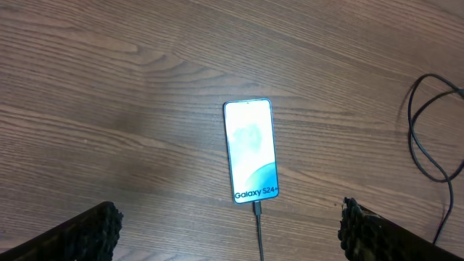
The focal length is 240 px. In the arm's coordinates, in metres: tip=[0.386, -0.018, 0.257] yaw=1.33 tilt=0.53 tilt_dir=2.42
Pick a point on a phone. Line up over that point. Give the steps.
Phone: pixel (247, 113)
Where the gripper would land: (185, 154)
Error right in the picture ≈ 0.092 m
Error up in the picture ≈ 0.062 m
Picture right, in the arm's axes = (cos(yaw), sin(yaw)) = (cos(1.33), sin(1.33)) = (0.238, 0.971)
Picture up, in the arm's axes = (-sin(yaw), cos(yaw)) = (-0.971, 0.238)
Move = error right × picture right + error up × picture up = 0.092 × (0.238, 0.971) + 0.062 × (-0.971, 0.238) = (-0.038, 0.104) m
Goal = tip + move = (0.386, -0.018) + (-0.038, 0.104) = (0.348, 0.086) m
Length of the move = √((-0.038)² + 0.104²) = 0.111 m
Lined up before moving (within 0.02 m)? 0.111 ≥ 0.02, so no
